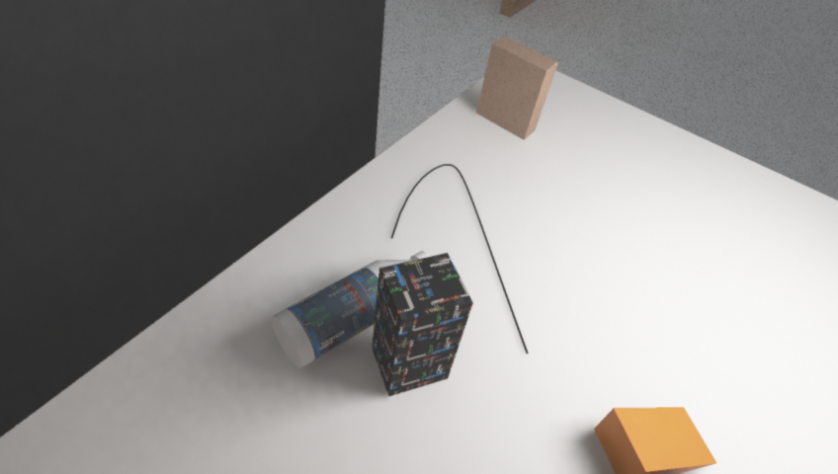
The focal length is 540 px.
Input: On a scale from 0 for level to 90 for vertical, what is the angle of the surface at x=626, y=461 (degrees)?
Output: 90 degrees
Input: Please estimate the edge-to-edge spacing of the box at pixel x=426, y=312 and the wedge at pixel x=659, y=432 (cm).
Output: 15.8 centimeters
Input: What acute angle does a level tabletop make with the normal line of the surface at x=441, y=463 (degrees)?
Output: 90 degrees
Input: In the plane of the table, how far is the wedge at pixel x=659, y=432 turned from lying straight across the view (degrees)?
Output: 15 degrees
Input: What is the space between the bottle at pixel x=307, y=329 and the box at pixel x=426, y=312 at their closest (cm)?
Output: 1.3 centimeters
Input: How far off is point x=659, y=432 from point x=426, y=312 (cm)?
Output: 27.4 centimeters
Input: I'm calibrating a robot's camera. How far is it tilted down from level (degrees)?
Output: 49 degrees
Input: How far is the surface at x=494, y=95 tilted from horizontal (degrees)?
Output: 90 degrees
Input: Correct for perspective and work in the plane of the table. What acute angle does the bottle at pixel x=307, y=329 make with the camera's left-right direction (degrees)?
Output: 39 degrees
